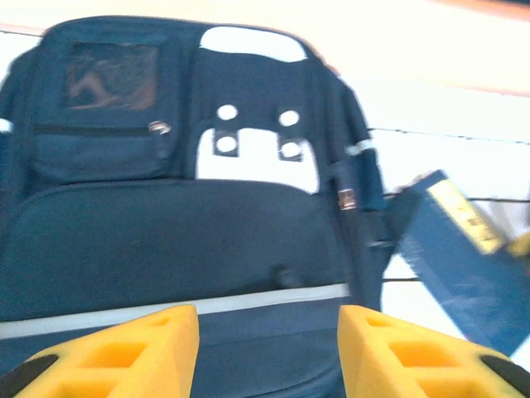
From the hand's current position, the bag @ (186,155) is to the left.
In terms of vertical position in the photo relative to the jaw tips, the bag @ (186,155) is further up.
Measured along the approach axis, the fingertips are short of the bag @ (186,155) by 20.2 centimetres.
